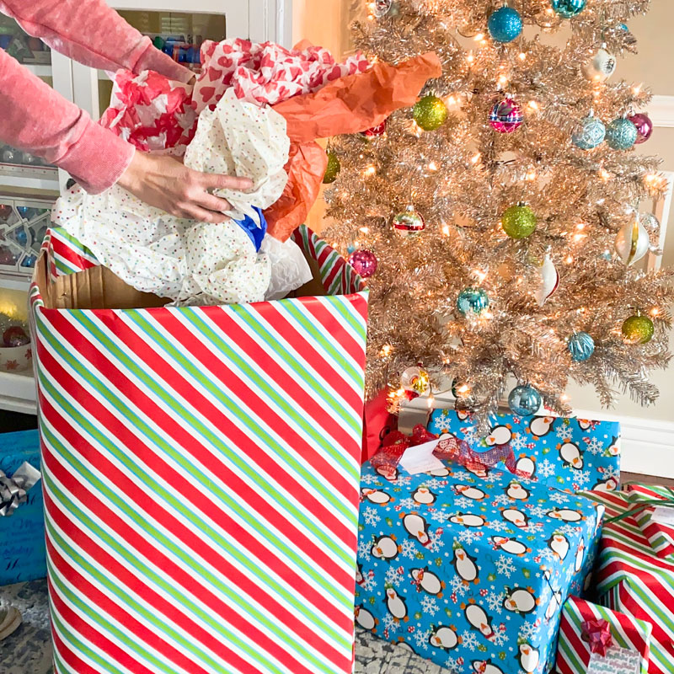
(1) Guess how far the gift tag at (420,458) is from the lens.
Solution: 2.01 metres.
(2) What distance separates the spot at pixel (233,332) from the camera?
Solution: 1.22 metres.
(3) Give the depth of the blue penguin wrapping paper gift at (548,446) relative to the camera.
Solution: 2.18 metres.
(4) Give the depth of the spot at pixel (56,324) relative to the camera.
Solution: 1.17 metres.
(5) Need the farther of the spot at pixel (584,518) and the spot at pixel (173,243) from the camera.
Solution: The spot at pixel (584,518).
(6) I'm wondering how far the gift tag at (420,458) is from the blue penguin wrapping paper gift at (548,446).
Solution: 0.32 metres.
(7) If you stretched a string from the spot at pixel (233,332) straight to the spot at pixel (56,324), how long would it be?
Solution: 0.20 metres.
